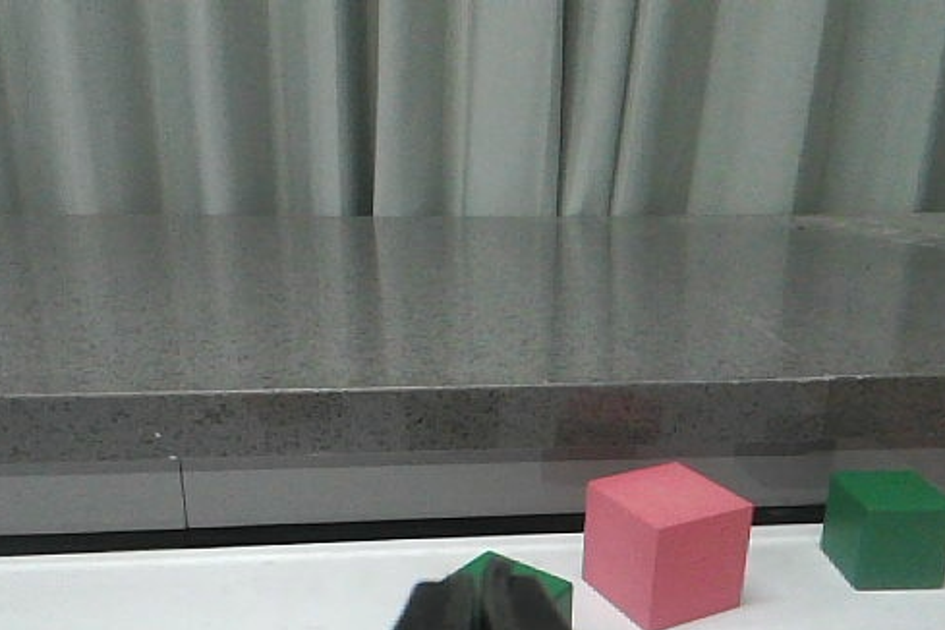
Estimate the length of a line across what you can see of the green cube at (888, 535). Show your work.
Real span ≈ 6.3 cm
Opposite edges: (888, 472), (888, 588)
Span in pixels = 588 − 472 = 116 px
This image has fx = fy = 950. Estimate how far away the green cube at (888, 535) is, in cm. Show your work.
Distance = focal length × real span / span in pixels = 950 × 6.3 / 116 = 51.6 cm
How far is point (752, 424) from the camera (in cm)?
53.9
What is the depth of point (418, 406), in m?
0.521
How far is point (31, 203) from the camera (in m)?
1.065
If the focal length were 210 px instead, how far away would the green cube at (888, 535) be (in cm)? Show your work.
Distance = focal length × real span / span in pixels = 210 × 6.3 / 116 = 11.4 cm
